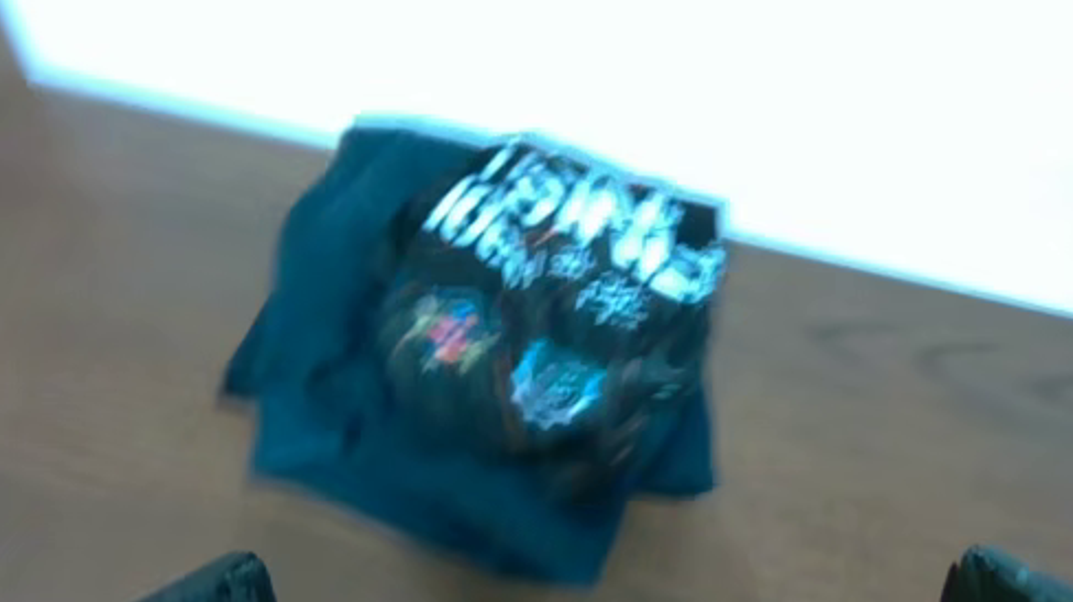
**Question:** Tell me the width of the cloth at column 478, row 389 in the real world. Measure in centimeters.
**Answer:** 30.7

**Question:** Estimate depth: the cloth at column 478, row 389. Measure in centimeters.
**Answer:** 39.0

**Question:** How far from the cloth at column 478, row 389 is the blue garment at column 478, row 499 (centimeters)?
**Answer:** 7.1

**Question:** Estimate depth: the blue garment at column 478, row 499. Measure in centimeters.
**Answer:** 41.6

